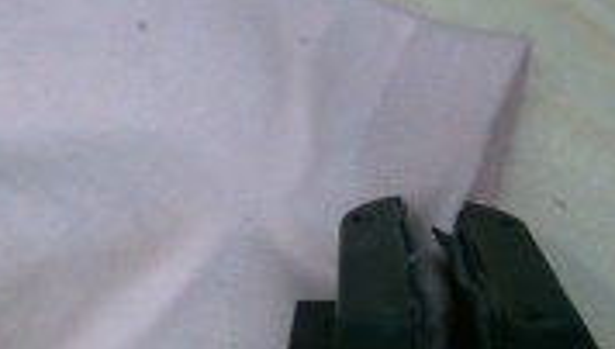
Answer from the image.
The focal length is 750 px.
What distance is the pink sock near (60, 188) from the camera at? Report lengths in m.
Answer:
Roughly 0.099 metres.
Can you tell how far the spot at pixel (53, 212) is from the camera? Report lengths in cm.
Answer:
9.7 centimetres from the camera.
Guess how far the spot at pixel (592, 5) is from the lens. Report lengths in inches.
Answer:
About 4.9 inches.
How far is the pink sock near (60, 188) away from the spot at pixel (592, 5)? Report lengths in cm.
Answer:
~8.8 centimetres
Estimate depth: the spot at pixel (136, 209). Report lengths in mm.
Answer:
Close to 98 millimetres.
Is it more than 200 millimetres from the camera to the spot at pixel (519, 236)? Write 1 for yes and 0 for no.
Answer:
0
